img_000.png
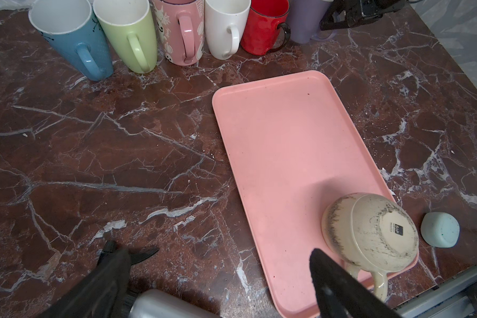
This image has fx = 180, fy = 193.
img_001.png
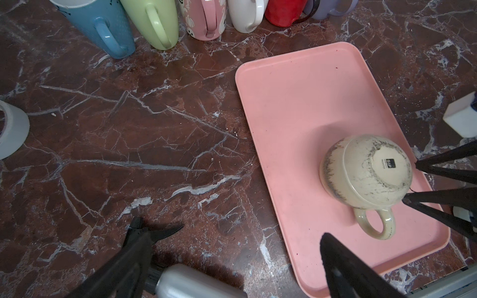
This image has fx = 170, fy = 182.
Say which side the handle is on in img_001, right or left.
Right.
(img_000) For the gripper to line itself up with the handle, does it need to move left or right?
Left.
